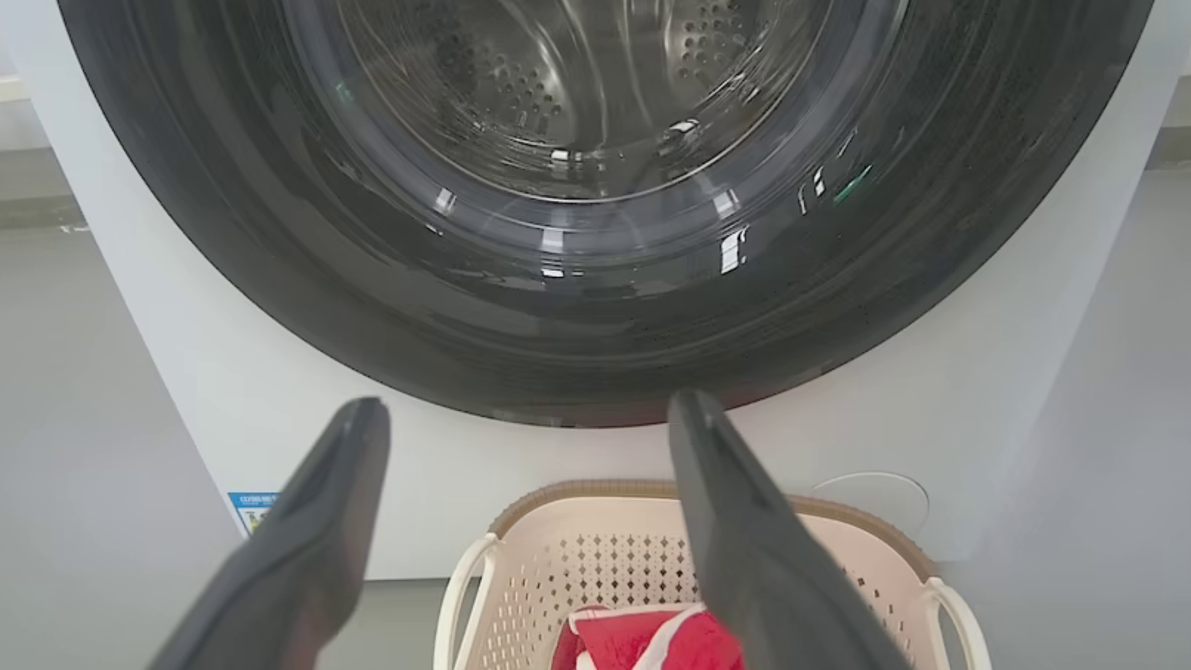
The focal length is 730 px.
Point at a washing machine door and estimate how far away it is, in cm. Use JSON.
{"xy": [172, 80], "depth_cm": 33.6}
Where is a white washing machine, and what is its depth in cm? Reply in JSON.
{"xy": [278, 373], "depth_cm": 47.3}
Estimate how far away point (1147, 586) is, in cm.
54.0
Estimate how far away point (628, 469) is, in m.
0.51
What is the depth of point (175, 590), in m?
0.62
